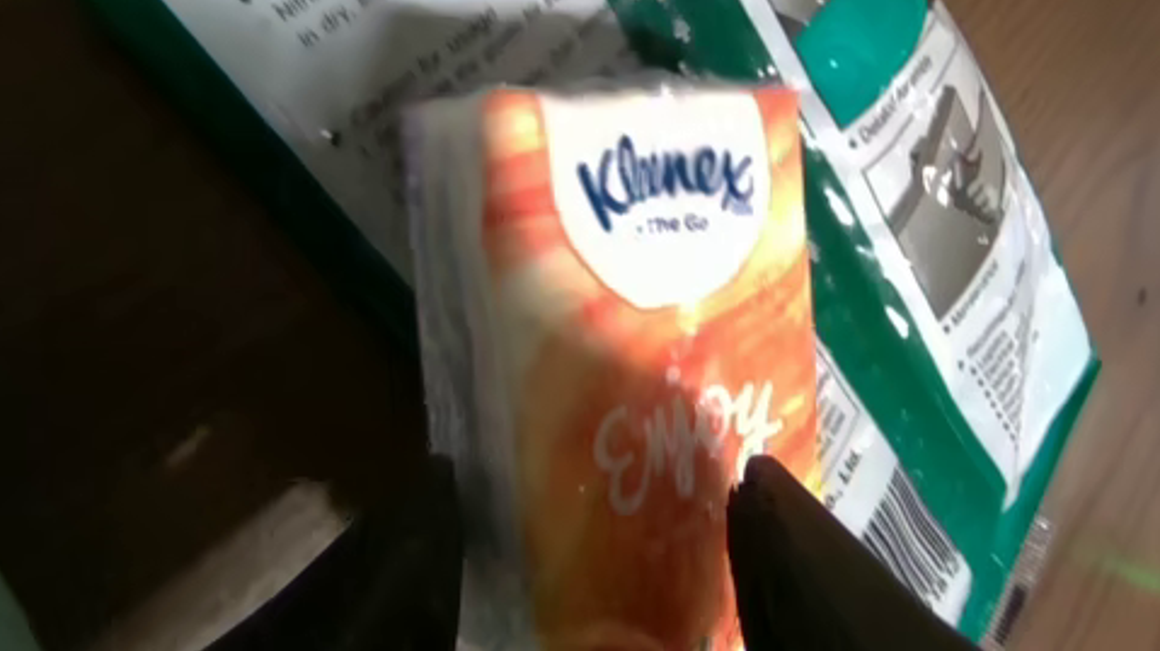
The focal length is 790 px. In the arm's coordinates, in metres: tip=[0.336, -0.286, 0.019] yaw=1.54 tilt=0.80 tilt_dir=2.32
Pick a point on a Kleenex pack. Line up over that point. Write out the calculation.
Kleenex pack: at (645, 342)
Spot straight below the gripper: (581, 499)
Error right in the picture ≈ -0.001 m
Error up in the picture ≈ 0.020 m
Picture right, in the arm's axes = (cos(yaw), sin(yaw)) = (cos(1.54), sin(1.54)) = (0.031, 1.000)
Picture up, in the arm's axes = (-sin(yaw), cos(yaw)) = (-1.000, 0.031)
Move = error right × picture right + error up × picture up = -0.001 × (0.031, 1.000) + 0.020 × (-1.000, 0.031) = (-0.020, 0.000) m
Target = tip + move = (0.336, -0.286) + (-0.020, 0.000) = (0.316, -0.286) m
Distance to move = √((-0.020)² + 0.000²) = 0.02000 m
Lined up before the move (within 0.02 m)? 0.02000 ≥ 0.02, so no
